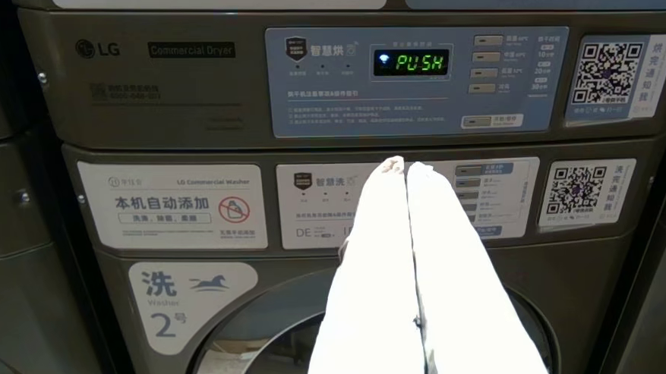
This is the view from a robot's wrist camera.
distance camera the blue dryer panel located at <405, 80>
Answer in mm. 472 millimeters
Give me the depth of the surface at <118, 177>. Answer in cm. 52.3 centimeters
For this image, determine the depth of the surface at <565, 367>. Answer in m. 0.710 meters
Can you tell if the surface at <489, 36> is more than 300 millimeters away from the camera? yes
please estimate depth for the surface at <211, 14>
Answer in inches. 17.4 inches
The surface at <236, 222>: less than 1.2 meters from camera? yes
